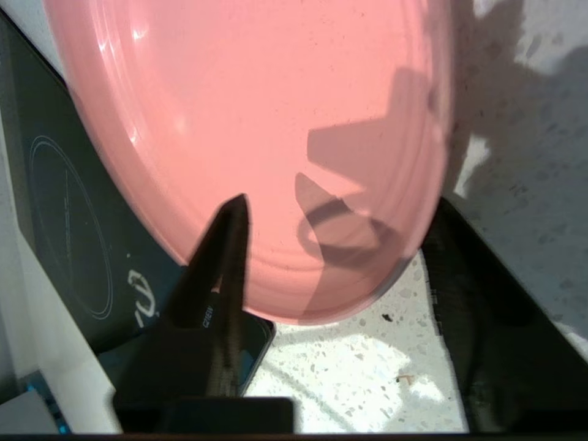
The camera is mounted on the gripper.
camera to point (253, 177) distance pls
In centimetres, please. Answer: 18.3 cm
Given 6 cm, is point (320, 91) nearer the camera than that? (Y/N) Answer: N
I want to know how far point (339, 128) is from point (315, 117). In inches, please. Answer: 0.5 in
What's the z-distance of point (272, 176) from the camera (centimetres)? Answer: 17.5 cm
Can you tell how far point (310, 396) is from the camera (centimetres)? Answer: 21.9 cm
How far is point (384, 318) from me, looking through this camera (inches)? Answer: 6.4 in
